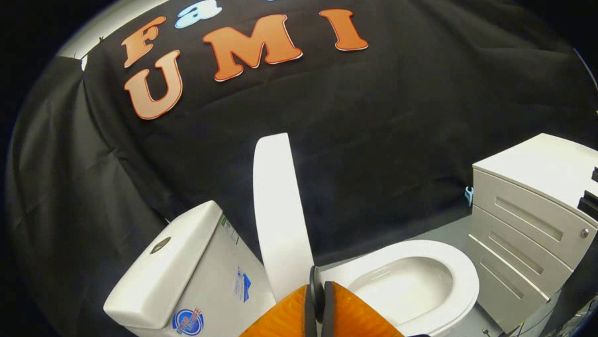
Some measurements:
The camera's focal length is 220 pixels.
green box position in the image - green box not found
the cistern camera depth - 24 cm
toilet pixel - [412, 284]
